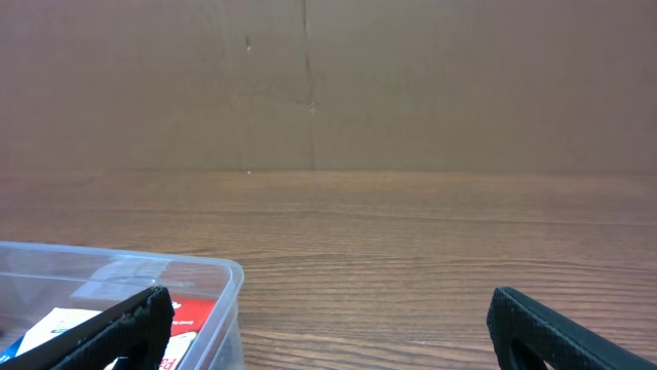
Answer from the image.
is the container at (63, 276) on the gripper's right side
No.
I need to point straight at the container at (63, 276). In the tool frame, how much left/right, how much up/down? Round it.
Left by 23 centimetres, down by 13 centimetres.
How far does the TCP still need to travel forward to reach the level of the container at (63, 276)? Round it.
16 centimetres.
